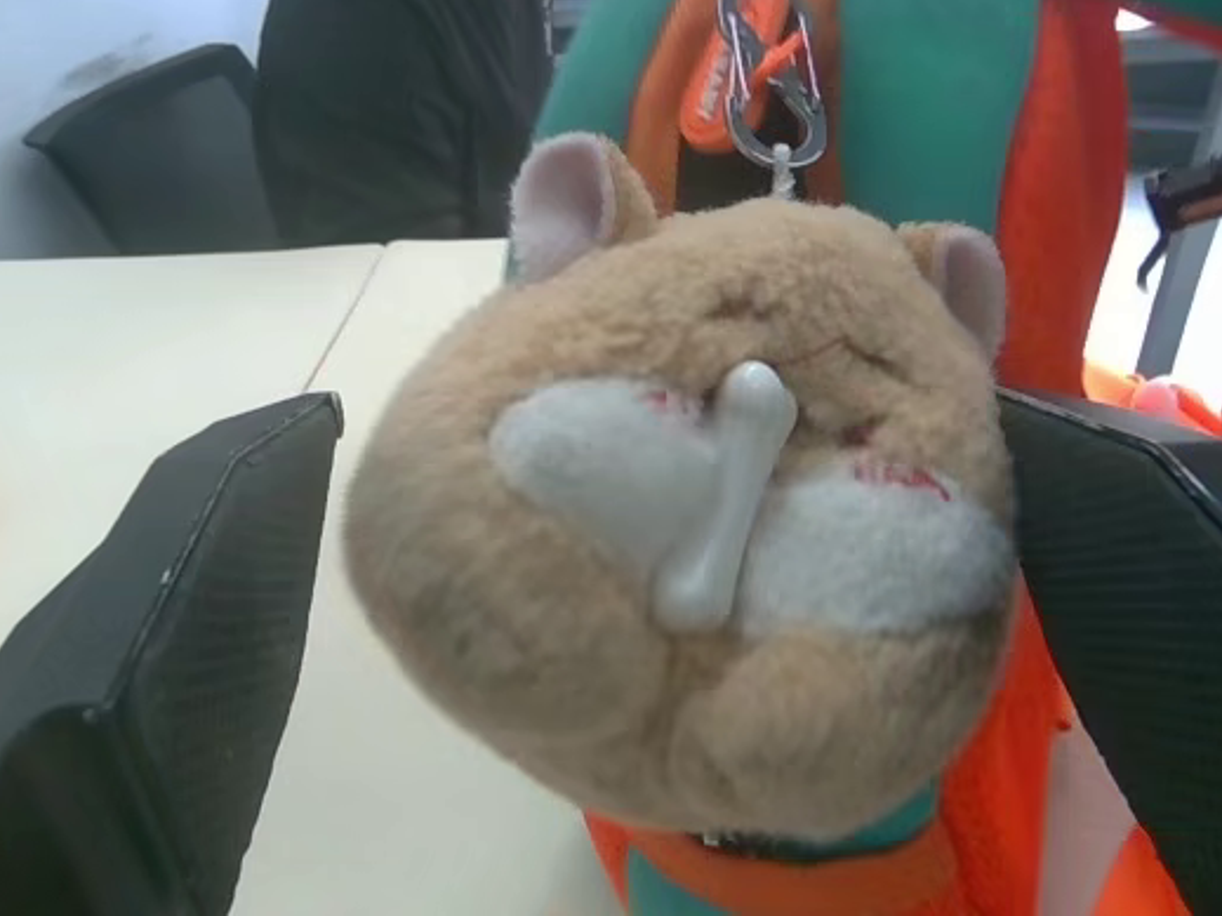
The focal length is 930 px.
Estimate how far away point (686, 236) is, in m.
0.094
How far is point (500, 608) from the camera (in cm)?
8.1
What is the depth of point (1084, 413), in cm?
8.3
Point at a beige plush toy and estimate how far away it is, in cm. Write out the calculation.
Pixel: (681, 505)
Edge pixels: (379, 424), (1013, 579)
Apparent size = √((1013 − 379)² + (579 − 424)²) = 653 px
Real size ≈ 6.1 cm
Distance from the camera = focal length × real size ÷ apparent size = 930 × 6.1 ÷ 653 = 8.7 cm
